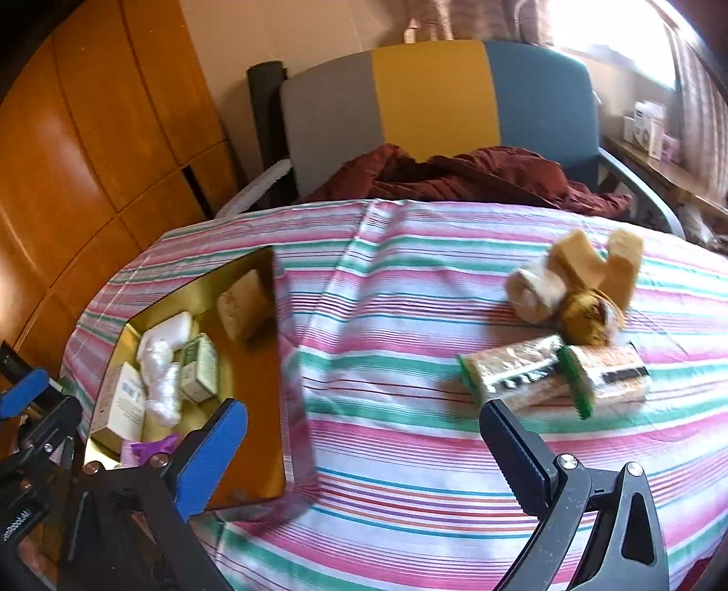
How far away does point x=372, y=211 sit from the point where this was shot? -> 0.415 m or so.
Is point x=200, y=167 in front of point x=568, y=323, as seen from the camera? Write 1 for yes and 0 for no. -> 0
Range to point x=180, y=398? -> The depth is 0.231 m.
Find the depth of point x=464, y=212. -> That's 0.366 m.
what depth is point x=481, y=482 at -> Looks like 0.151 m.
